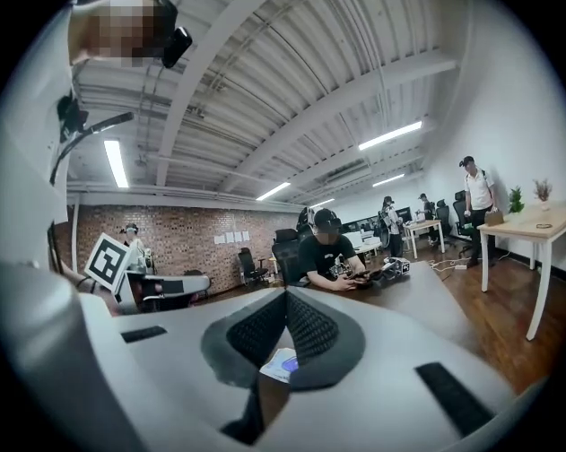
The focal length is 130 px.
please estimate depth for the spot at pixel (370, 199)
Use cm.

429.3 cm.

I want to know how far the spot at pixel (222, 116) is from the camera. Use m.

1.578 m.

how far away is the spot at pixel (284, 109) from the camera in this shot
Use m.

1.690 m.

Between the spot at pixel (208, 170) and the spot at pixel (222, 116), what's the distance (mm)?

1576 mm.

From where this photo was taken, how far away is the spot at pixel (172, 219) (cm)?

279.7 cm.

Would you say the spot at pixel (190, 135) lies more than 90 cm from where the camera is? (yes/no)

Yes.

